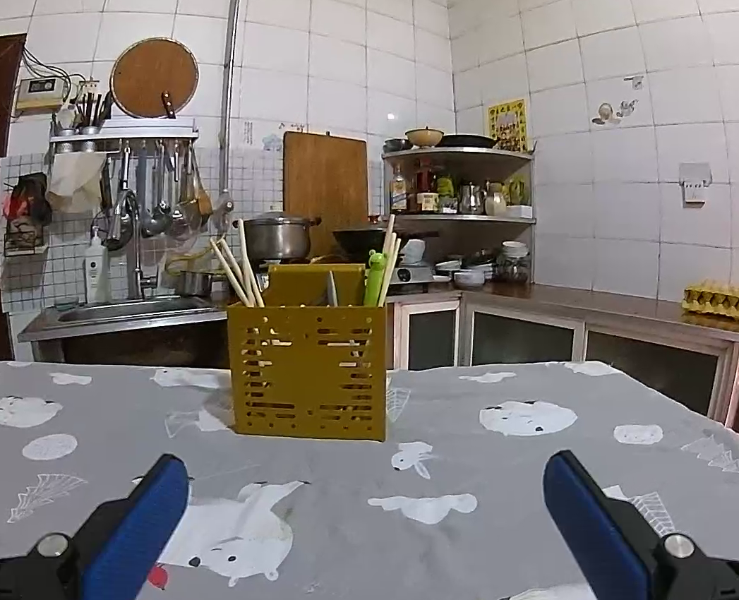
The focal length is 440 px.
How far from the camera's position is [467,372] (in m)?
0.603

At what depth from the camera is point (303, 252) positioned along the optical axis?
149.7 centimetres

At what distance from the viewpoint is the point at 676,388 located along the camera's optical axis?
1.027 metres

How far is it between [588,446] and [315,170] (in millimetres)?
1767

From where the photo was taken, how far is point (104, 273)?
1408 millimetres

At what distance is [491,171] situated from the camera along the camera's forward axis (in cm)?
210.6

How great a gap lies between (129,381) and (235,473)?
301 millimetres

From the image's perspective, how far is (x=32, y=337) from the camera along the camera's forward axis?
0.866m

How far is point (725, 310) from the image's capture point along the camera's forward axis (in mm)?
1058

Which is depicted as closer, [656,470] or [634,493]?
[634,493]

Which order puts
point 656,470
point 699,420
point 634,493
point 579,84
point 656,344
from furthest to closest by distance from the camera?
point 579,84, point 656,344, point 699,420, point 656,470, point 634,493

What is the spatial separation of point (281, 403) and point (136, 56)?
67.09 inches

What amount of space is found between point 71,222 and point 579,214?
7.057 ft

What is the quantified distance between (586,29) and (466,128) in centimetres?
92.9

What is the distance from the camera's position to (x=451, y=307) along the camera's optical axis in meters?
1.684

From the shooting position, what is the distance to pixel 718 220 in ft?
4.153

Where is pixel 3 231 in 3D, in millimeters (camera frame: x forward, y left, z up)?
(1195, 1378, 286)

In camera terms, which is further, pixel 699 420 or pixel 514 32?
pixel 514 32

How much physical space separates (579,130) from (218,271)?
173.4cm

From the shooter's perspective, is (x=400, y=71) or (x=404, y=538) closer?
(x=404, y=538)

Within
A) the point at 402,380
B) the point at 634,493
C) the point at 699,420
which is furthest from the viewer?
the point at 402,380

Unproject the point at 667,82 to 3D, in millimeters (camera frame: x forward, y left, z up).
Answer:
(1345, -1250, 941)

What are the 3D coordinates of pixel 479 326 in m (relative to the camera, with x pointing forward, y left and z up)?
(1.655, -0.428, -0.100)
